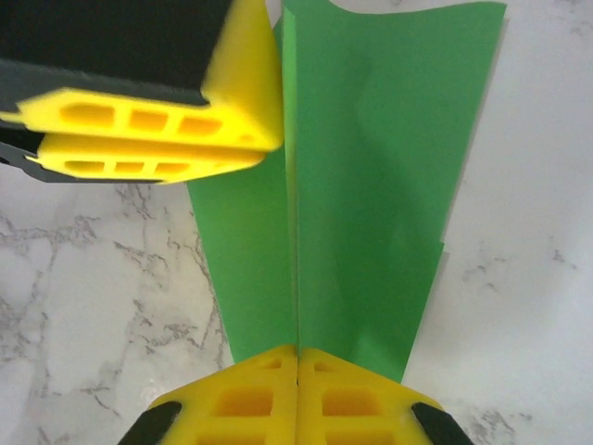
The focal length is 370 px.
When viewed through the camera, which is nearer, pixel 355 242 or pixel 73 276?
pixel 355 242

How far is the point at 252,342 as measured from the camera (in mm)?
111

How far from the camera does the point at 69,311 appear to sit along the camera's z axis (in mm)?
134

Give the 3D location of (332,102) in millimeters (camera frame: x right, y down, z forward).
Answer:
(13, -45, 133)

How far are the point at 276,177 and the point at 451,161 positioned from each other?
58 millimetres

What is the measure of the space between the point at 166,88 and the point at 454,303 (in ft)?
0.289

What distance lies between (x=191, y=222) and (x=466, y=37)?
12.3cm

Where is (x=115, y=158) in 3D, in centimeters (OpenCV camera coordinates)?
(-4.5, -1.7, 9.1)

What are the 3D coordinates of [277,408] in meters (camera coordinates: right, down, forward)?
(-0.003, 0.032, 0.063)

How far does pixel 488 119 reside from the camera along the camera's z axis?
12.1cm

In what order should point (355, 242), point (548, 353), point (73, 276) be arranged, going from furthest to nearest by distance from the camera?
point (73, 276) > point (355, 242) > point (548, 353)

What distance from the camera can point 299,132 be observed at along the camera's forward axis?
0.132 m

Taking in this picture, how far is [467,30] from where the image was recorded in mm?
135

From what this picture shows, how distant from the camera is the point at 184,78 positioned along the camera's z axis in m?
0.069

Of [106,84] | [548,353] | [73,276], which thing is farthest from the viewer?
[73,276]

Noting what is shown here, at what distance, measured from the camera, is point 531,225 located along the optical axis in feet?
0.337

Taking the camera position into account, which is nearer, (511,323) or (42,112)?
(42,112)

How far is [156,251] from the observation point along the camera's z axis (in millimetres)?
135

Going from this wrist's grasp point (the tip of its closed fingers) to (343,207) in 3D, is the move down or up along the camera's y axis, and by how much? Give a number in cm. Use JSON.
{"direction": "up", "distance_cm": 4.2}

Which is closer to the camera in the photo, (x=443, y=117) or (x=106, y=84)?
(x=106, y=84)

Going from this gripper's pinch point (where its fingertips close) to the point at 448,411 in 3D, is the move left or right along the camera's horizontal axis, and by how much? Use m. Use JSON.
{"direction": "right", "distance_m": 0.037}

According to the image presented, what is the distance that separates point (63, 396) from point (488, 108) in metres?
0.172

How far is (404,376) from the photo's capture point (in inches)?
3.77

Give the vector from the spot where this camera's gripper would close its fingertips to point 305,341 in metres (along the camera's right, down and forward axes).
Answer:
(0.002, -0.002, 0.013)

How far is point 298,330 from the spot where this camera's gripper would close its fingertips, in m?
0.014

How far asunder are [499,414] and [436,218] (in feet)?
0.176

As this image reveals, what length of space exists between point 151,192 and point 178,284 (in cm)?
4.4
